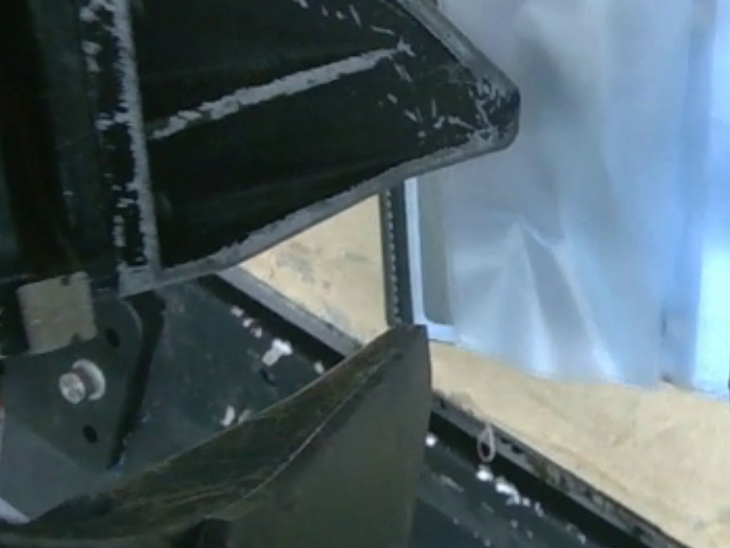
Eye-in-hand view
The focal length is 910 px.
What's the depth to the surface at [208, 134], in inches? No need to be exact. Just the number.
6
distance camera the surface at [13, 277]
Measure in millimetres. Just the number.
114
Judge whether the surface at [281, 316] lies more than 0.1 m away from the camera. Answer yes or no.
yes
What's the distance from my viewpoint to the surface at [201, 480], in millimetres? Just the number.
89
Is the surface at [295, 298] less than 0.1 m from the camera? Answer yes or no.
no
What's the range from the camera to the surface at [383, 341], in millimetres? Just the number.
135
